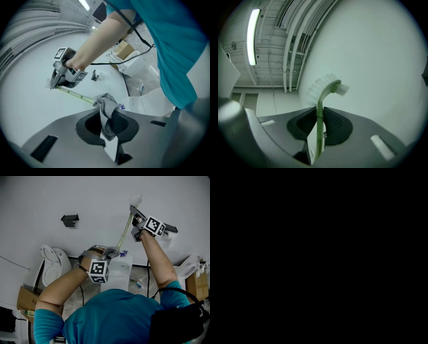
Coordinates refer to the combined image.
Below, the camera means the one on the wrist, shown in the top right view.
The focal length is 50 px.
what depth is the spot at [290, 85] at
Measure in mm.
It's roughly 1437 mm from the lens.
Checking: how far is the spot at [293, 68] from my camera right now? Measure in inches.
About 42.8 in from the camera.
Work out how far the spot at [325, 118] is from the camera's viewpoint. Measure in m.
It's roughly 0.091 m from the lens.
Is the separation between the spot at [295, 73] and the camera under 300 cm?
yes
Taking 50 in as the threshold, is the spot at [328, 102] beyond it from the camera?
no
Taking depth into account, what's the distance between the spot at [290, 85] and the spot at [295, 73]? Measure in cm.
I get 46.0 cm.
